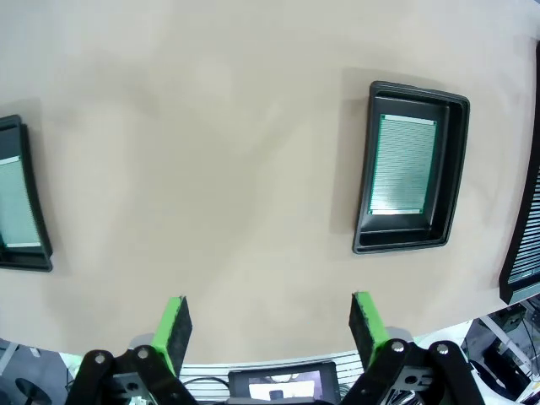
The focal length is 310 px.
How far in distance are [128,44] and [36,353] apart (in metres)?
2.093

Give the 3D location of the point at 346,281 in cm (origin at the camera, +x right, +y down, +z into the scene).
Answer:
(10.0, 9.9, 38.8)

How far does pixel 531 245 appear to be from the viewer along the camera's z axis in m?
0.402

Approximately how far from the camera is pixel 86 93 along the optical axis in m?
0.266

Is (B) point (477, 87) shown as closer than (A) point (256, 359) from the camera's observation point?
Yes

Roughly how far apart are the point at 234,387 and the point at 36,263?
0.485 metres

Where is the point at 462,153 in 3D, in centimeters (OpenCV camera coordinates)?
(23.1, -6.4, 31.2)

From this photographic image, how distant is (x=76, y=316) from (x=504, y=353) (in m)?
3.187

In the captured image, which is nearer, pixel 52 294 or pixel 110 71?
pixel 110 71

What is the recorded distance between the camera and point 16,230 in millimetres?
301

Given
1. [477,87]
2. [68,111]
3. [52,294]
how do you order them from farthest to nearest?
[52,294], [477,87], [68,111]

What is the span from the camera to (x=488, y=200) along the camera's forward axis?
0.378 metres

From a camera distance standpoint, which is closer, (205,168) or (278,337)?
(205,168)

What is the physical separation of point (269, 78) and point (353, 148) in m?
0.120

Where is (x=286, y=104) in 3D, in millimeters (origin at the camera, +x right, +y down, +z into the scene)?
(16, -105, 300)

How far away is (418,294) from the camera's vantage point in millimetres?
418

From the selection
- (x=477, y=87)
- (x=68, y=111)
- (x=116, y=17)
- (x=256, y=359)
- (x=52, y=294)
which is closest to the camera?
(x=116, y=17)

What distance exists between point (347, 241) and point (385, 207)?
6.3cm

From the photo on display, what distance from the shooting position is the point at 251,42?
0.899ft

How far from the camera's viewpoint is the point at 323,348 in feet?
1.408

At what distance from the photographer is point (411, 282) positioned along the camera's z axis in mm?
407

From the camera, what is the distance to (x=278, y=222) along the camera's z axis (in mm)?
346

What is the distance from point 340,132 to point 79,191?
0.301 metres
